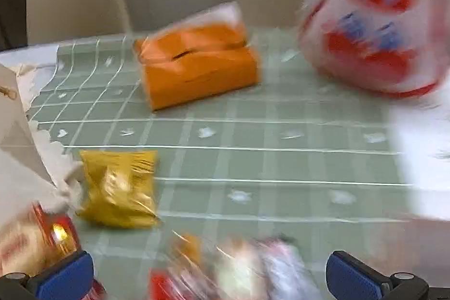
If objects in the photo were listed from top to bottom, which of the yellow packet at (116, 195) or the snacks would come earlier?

the yellow packet

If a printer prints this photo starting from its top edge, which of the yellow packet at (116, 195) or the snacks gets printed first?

the yellow packet

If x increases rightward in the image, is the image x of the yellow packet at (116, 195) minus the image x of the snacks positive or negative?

negative

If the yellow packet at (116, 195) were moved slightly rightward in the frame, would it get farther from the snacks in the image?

no

